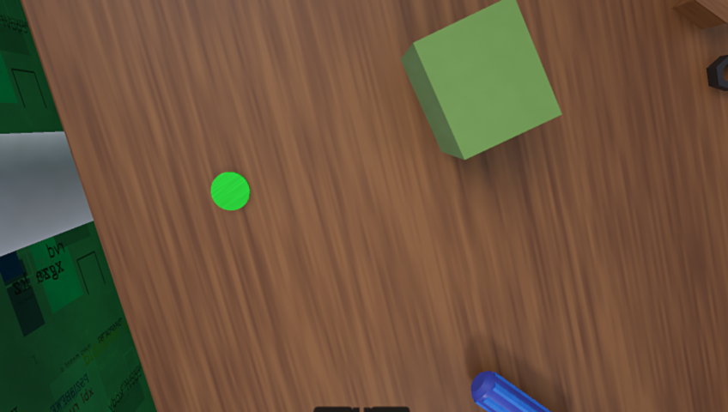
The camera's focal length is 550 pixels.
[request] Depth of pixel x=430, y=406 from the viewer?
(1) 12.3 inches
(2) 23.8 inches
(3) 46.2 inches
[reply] 1
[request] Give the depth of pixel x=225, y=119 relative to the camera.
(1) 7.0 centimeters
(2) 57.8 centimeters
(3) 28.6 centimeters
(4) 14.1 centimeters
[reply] 3
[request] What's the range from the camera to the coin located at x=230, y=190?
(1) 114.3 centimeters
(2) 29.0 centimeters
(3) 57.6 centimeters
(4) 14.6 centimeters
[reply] 2
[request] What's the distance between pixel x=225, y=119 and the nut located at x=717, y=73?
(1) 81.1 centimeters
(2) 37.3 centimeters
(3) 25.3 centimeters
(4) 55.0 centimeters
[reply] 3
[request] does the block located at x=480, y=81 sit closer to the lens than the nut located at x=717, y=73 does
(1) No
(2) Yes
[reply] 2
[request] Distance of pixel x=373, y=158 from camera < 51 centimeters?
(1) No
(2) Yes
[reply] 2
